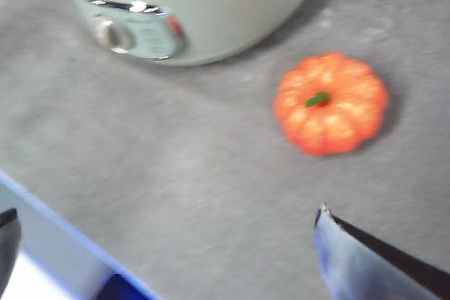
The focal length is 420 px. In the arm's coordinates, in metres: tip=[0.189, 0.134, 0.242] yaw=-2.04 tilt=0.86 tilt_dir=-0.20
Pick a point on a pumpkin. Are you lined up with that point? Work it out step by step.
Pumpkin: at (329, 103)
Spot straight below the gripper: (254, 295)
Offset right in the picture: about 0.074 m
Offset up in the picture: about 0.131 m
Picture right, in the arm's axes = (cos(yaw), sin(yaw)) = (cos(-2.04), sin(-2.04)) = (-0.452, -0.892)
Picture up, in the arm's axes = (-sin(yaw), cos(yaw)) = (0.892, -0.452)
Move = offset right * picture right + offset up * picture up = 0.074 * (-0.452, -0.892) + 0.131 * (0.892, -0.452) = (0.083, -0.125) m
Target = tip + move = (0.189, 0.134) + (0.083, -0.125) = (0.272, 0.009) m
Length of the move = sqrt(0.083^2 + (-0.125)^2) = 0.150 m
Lined up (within 0.02 m)? 0.150 >= 0.02, so no
